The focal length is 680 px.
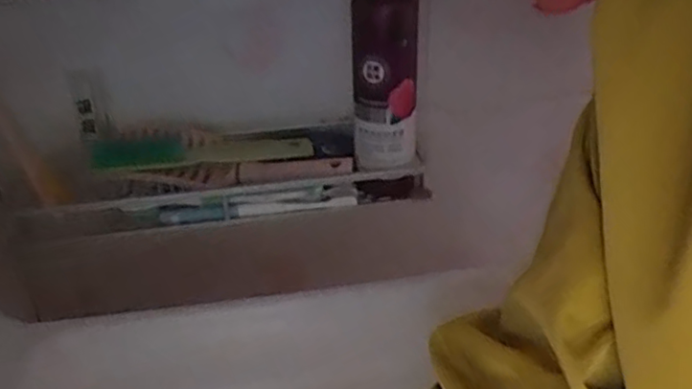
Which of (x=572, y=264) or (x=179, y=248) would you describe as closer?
(x=572, y=264)

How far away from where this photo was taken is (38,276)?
60.1cm

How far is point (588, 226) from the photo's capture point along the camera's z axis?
0.24 m

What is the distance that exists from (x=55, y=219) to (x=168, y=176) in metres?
0.10

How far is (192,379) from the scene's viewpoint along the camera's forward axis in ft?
1.78

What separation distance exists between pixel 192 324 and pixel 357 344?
13.8 centimetres

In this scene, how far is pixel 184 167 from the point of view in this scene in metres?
0.63

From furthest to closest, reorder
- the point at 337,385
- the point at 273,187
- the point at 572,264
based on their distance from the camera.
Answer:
the point at 273,187
the point at 337,385
the point at 572,264

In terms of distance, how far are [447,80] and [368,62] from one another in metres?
0.09

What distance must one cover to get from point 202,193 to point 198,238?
0.139 feet

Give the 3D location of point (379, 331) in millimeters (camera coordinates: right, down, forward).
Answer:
(28, 116, 579)

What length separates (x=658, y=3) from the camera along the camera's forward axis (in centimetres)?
20.3

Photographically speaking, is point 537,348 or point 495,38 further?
point 495,38

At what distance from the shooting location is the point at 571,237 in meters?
0.25

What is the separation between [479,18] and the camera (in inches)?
25.06

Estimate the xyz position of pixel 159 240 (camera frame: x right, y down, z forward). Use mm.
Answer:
(-169, 41, 615)

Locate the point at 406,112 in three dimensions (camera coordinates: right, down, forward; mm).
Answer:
(56, -75, 625)

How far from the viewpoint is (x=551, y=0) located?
60.5 cm

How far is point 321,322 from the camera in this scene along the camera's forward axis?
22.47 inches

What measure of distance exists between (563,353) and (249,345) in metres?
0.36

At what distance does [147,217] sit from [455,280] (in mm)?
284

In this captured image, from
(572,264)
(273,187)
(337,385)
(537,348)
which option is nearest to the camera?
(572,264)

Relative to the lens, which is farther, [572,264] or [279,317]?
[279,317]
